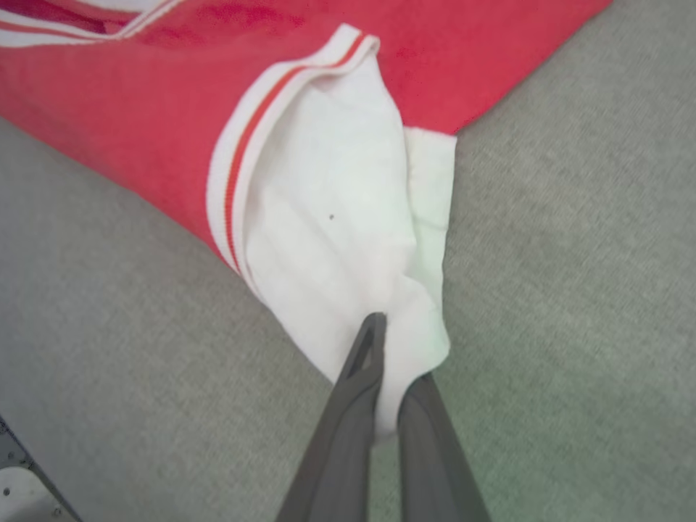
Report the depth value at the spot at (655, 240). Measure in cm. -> About 13.5 cm.
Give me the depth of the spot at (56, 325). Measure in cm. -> It's 17.0 cm away.
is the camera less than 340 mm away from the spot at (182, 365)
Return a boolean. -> true
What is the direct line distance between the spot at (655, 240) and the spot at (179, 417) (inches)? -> About 8.1 in, straight-line.
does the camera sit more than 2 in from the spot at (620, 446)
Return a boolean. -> true
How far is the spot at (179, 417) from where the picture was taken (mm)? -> 151 mm.
